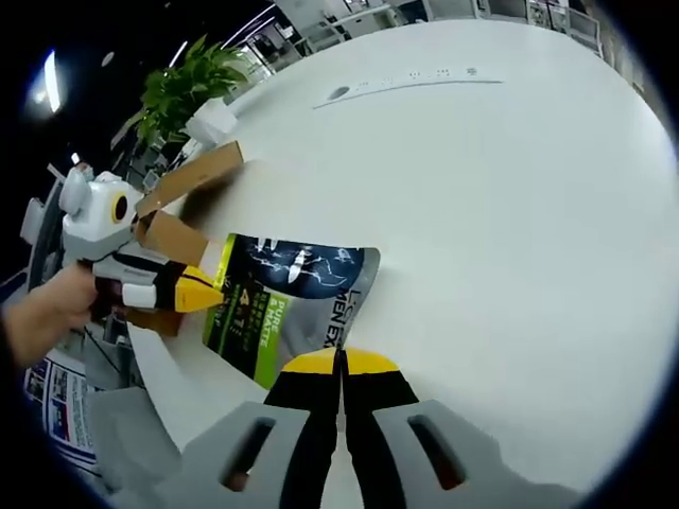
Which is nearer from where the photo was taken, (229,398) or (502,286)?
(502,286)

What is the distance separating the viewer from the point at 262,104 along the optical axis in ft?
1.696

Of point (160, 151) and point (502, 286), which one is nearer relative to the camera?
point (502, 286)

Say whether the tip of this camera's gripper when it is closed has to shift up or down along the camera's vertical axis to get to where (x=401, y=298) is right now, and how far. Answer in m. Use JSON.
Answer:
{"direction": "up", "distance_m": 0.026}

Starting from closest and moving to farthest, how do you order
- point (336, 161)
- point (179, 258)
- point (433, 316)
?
1. point (433, 316)
2. point (336, 161)
3. point (179, 258)

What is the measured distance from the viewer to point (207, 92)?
1.332ft

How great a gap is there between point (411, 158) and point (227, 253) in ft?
0.632

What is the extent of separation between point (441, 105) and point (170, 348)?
1.572 ft

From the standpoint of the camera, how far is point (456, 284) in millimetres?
119

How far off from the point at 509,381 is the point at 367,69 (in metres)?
0.479

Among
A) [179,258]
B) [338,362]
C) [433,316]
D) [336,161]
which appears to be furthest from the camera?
[179,258]

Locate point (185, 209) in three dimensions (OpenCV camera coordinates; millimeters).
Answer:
(-371, -100, 433)

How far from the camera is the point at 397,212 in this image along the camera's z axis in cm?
15.9

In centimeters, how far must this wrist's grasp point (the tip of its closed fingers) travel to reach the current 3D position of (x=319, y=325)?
2.9

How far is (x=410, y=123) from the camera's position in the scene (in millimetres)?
195

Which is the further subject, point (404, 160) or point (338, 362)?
point (404, 160)

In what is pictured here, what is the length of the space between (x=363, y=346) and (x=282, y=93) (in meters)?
0.608

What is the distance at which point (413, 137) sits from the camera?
7.27 inches

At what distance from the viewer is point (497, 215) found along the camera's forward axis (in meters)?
0.121

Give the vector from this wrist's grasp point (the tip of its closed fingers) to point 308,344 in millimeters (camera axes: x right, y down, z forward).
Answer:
(-33, 6, 11)

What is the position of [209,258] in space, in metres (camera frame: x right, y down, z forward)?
(-0.175, 0.009, 0.262)

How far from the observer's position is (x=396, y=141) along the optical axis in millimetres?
192

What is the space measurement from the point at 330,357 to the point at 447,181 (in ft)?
0.471

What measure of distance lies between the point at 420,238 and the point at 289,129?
0.949 feet

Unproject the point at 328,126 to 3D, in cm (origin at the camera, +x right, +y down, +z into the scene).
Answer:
(-1.6, -16.3, 26.1)

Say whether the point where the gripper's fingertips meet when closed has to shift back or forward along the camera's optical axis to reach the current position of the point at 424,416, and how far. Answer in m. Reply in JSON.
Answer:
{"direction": "back", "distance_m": 0.076}

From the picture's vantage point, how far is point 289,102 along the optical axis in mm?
401
